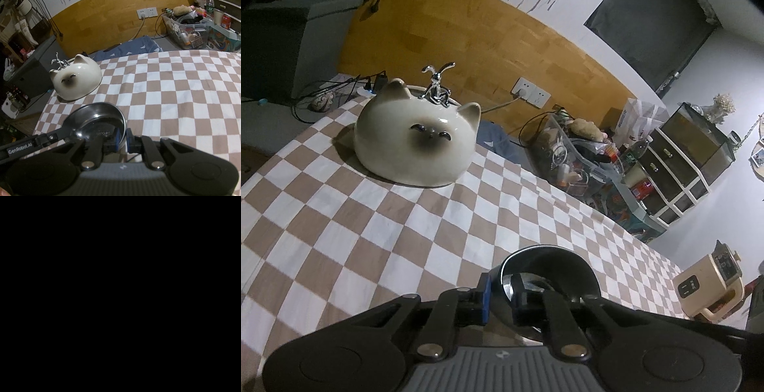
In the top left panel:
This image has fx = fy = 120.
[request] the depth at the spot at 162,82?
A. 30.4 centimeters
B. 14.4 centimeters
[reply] A
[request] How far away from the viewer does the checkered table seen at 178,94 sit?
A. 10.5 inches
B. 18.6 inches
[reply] A
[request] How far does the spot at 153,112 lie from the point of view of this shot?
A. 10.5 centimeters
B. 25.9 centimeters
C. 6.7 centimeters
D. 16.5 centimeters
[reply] B
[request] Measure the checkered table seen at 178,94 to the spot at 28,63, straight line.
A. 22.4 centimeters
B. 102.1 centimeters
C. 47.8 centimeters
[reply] B
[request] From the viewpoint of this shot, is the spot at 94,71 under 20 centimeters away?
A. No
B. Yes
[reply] A
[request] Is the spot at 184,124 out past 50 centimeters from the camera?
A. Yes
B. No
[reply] B
